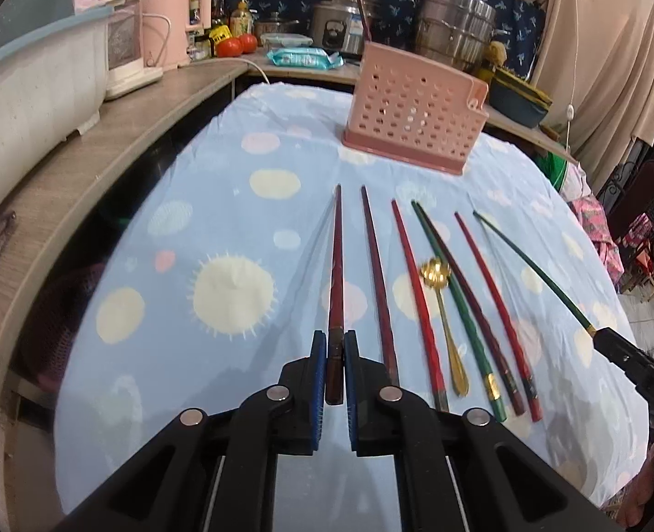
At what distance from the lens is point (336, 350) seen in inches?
4.71

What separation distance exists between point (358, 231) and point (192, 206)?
0.526 ft

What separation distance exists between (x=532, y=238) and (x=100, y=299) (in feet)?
1.569

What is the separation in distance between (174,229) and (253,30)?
1.060m

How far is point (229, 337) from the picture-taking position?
176mm

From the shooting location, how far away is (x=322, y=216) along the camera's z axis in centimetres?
26.1

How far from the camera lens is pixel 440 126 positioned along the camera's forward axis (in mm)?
318

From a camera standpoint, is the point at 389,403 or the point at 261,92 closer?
the point at 389,403

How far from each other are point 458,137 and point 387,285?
25.5 centimetres

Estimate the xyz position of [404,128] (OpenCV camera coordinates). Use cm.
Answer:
(9.9, -17.8, 32.6)

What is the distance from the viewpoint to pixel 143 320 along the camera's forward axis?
0.560 feet

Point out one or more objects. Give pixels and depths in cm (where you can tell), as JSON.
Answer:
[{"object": "dark red chopstick", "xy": [336, 260]}, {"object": "pink perforated utensil basket", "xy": [415, 108], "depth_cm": 30.7}, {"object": "gold flower spoon", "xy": [436, 273], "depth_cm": 23.1}, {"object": "wooden counter", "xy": [81, 150]}]

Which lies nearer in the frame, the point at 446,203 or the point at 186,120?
the point at 446,203

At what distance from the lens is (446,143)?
33.7 cm

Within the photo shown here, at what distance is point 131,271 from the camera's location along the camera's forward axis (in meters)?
0.192

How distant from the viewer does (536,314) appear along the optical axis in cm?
22.7

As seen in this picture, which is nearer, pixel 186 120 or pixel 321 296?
pixel 321 296

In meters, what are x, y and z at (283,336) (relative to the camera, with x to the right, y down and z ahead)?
(-0.029, 0.047, 0.184)
